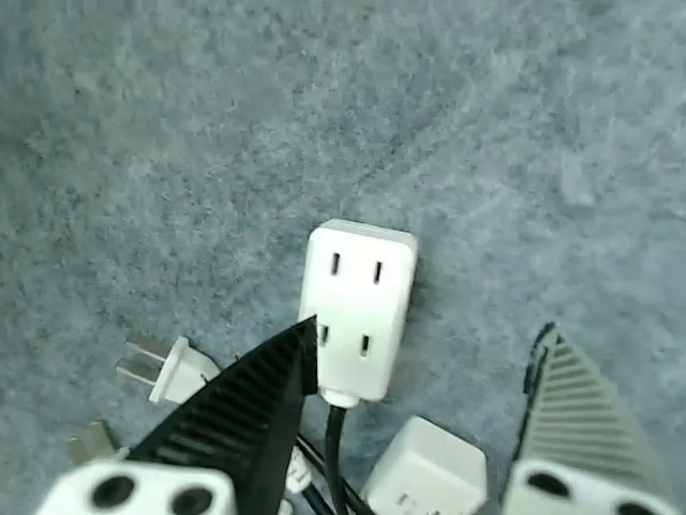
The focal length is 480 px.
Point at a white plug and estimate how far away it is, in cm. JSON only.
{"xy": [360, 265], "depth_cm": 12.9}
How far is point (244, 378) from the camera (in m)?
0.102
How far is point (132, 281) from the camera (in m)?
0.169
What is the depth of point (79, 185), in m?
0.159
